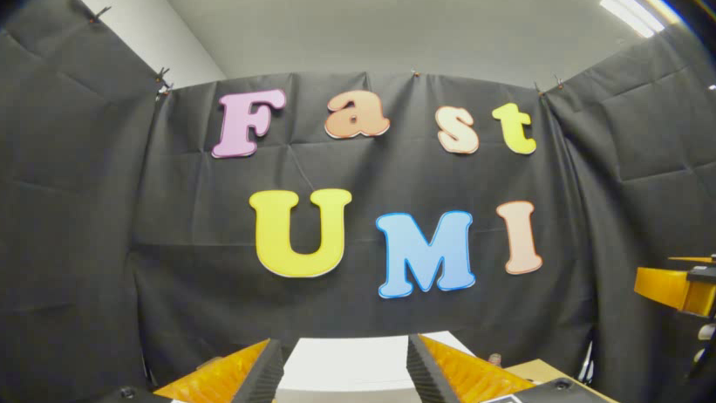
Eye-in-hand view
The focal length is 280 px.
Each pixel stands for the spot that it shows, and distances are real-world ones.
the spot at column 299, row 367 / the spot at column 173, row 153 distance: 39.0 inches.
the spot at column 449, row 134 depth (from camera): 42.8 inches.
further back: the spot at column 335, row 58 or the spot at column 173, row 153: The spot at column 335, row 58.
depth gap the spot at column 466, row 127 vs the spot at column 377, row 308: 10.1 inches.
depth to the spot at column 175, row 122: 38.5 inches.
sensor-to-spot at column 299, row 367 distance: 19.8 inches.
